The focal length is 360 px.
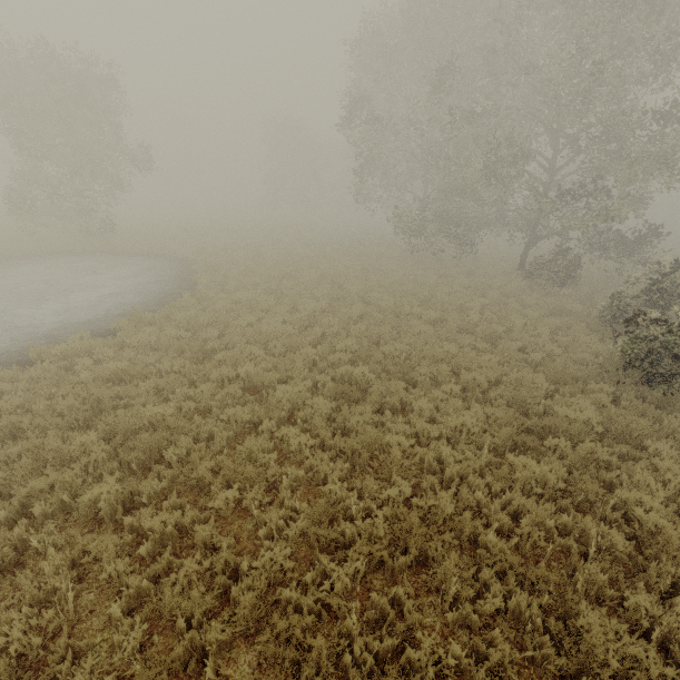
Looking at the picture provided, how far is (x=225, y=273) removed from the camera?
1859 centimetres

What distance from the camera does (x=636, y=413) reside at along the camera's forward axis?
8.31m

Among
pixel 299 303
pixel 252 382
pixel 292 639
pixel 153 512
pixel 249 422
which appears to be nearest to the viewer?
pixel 292 639

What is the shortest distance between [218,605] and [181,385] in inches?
216

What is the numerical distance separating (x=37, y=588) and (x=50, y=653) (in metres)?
0.95

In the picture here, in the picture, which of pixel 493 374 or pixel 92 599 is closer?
pixel 92 599

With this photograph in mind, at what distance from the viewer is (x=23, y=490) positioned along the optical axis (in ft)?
17.3

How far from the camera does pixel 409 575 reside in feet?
16.0

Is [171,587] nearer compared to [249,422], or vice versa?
[171,587]

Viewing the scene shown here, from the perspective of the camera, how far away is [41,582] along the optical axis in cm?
445

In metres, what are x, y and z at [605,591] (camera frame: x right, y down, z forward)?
(3.50, 3.31, 4.63)

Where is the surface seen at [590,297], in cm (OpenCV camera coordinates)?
(1193, -201, 1689)

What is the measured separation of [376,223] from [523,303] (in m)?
34.4

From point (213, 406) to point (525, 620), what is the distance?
21.4 feet

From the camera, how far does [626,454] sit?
23.6 ft

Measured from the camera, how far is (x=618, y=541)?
516 cm

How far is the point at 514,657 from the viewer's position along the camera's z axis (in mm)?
3929

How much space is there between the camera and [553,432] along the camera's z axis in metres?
7.46

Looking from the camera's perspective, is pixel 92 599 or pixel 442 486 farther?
pixel 442 486

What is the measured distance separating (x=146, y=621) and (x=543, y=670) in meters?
4.57

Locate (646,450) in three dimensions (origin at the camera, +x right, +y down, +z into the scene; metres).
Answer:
(6.35, 2.29, 7.32)

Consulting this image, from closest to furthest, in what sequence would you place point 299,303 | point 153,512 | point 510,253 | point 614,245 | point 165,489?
point 153,512 → point 165,489 → point 299,303 → point 614,245 → point 510,253
